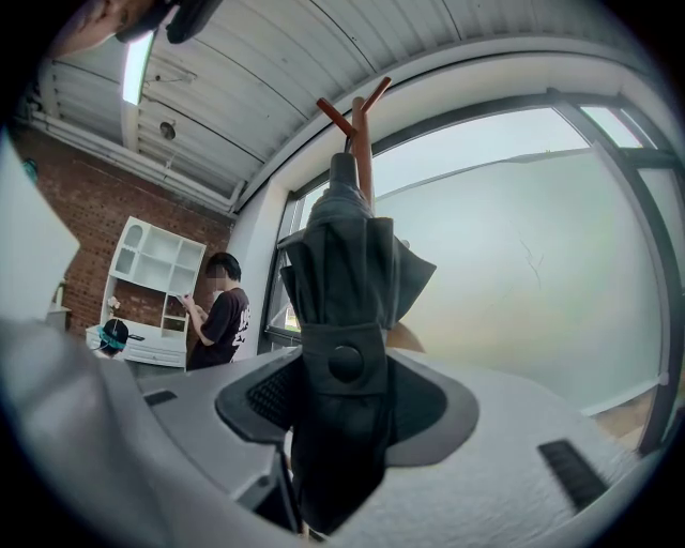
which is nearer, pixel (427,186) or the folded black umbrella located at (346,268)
The folded black umbrella located at (346,268) is nearer the lens.
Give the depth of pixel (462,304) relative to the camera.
Close to 22.6 in.
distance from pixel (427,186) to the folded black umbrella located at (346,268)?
It's about 38.3 in.
